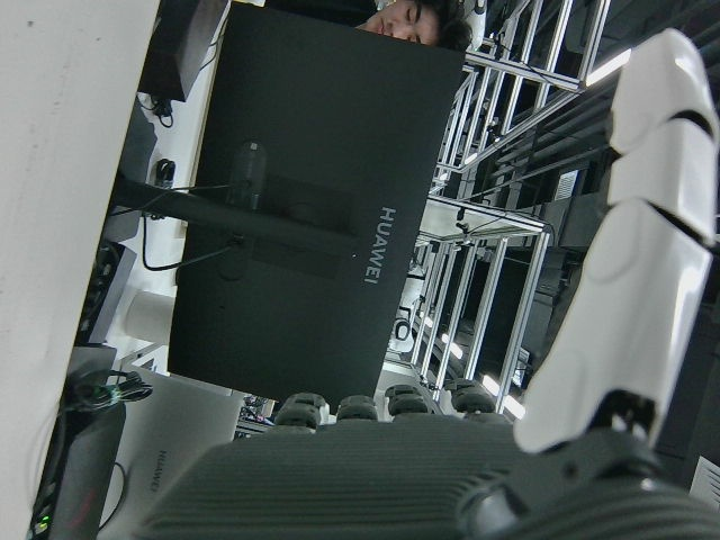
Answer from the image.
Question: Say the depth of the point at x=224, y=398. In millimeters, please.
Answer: Around 848 millimeters.

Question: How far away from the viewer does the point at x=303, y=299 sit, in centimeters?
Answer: Around 73.2 centimeters.

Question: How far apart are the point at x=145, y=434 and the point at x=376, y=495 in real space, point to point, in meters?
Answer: Around 0.910 meters.

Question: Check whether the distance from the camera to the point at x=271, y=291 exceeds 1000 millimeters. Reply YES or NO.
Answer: NO.

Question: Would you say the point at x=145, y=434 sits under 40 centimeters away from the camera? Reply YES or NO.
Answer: NO.

